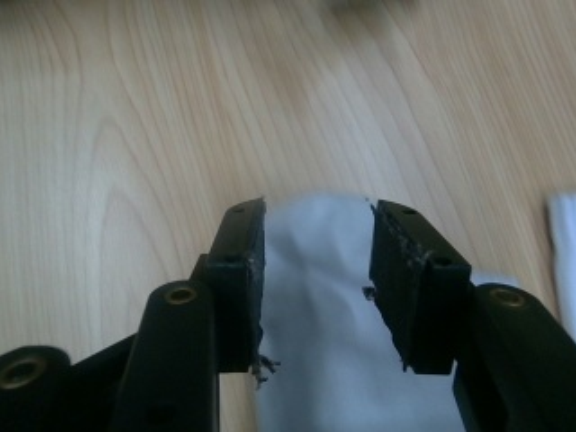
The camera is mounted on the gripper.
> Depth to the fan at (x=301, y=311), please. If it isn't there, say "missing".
missing
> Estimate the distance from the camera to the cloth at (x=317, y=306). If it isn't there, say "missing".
Roughly 137 mm
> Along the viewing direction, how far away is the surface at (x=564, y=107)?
Roughly 171 mm
